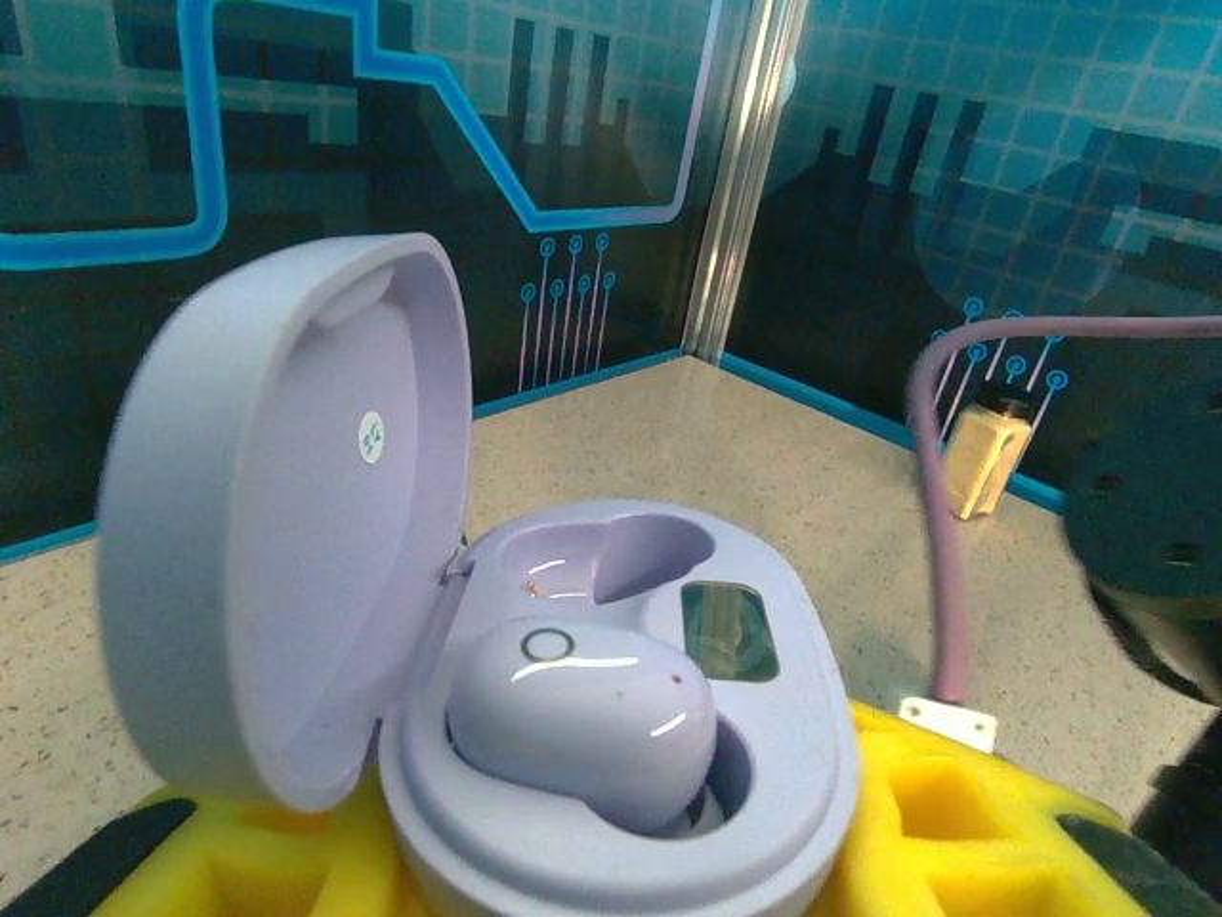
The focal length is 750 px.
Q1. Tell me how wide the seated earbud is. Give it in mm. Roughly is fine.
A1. 13 millimeters.

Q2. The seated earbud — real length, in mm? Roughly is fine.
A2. 20 millimeters.

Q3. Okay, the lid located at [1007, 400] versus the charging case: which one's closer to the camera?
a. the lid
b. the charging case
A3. b. the charging case

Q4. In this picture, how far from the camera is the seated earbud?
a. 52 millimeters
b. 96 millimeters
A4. a. 52 millimeters

